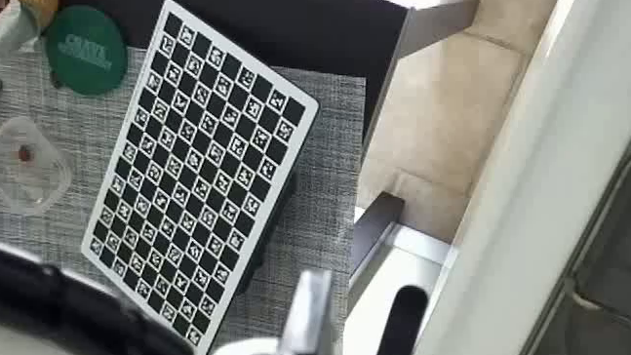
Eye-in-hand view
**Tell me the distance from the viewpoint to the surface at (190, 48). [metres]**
From where the picture was taken, the surface at (190, 48) is about 0.696 m away.

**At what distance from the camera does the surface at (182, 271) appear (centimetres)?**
Seen from the camera, the surface at (182, 271) lies at a depth of 74.8 cm.

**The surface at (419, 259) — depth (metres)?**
Relative to the camera, the surface at (419, 259) sits at a depth of 1.428 m.

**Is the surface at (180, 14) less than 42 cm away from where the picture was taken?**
no

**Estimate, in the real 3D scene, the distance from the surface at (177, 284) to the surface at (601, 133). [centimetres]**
Measured in 3D, the distance from the surface at (177, 284) to the surface at (601, 133) is 46.5 cm.

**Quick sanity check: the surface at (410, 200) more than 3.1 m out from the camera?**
no

